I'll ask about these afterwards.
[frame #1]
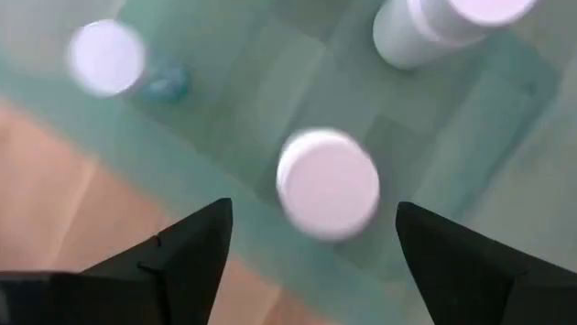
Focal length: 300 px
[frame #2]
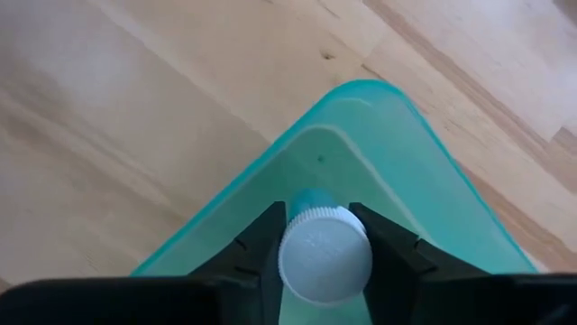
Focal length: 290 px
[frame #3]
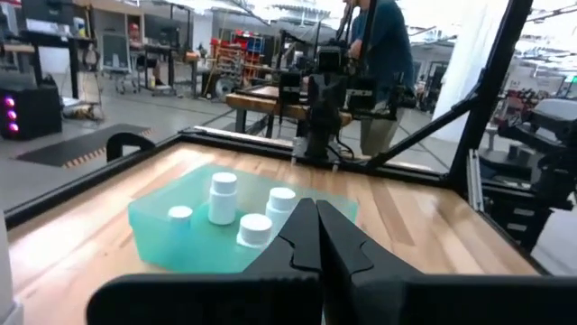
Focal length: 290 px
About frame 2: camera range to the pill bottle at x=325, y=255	0.079 meters
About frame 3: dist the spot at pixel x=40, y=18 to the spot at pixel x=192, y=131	3.498 meters
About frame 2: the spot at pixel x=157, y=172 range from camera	0.149 meters
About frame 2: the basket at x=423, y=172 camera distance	0.164 meters
